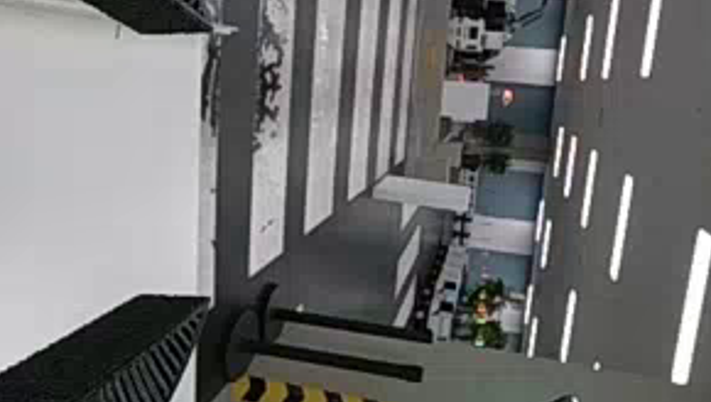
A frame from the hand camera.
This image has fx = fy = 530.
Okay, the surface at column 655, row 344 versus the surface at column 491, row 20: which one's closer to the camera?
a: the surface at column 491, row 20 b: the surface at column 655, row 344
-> b
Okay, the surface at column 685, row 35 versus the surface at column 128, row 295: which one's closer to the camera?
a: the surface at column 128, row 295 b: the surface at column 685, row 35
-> a
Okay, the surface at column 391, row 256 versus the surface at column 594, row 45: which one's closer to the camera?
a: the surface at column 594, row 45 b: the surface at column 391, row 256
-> b
